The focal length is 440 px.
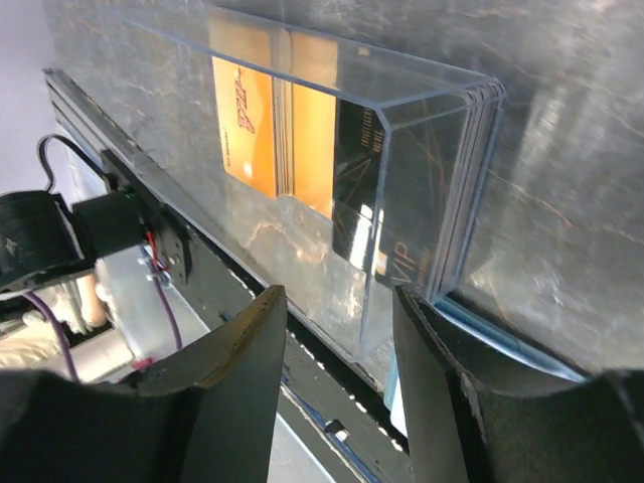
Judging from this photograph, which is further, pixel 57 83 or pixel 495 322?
pixel 57 83

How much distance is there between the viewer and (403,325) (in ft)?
0.39

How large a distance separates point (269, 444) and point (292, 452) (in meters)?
0.34

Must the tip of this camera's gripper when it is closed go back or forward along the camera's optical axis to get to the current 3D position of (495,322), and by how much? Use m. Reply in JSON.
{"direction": "forward", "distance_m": 0.031}

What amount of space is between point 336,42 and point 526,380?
16.5 centimetres

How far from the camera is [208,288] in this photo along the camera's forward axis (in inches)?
16.77

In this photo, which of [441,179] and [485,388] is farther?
[441,179]

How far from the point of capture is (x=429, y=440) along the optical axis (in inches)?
3.33

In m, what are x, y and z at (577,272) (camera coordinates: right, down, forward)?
(0.088, 0.011, 0.146)

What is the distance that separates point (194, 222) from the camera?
15.44 inches

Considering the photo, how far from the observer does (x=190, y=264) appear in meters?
0.44

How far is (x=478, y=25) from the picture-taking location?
0.466 ft

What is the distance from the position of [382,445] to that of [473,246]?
0.18 m

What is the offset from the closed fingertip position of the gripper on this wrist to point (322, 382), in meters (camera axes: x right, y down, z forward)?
(-0.005, 0.087, 0.172)

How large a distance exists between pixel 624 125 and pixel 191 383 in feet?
0.43

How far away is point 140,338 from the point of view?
81.0 cm

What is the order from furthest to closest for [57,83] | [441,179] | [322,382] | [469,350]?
[57,83] → [322,382] → [441,179] → [469,350]

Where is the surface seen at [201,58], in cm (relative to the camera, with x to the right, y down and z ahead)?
(-7.8, -12.0, 28.8)

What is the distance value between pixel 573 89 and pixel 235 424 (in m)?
0.13

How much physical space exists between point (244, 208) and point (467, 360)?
0.843 ft

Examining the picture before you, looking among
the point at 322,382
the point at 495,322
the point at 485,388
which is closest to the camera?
the point at 485,388

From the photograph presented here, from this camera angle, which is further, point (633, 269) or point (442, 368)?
point (633, 269)

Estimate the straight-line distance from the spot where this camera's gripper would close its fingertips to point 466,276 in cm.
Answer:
6.6

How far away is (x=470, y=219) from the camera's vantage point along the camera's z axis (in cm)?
16.9

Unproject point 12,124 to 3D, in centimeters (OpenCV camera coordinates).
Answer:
(-43.9, -16.7, 63.5)

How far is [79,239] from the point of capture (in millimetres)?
432

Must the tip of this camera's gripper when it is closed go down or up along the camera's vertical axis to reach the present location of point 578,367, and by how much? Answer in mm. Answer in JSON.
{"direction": "down", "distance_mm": 30}
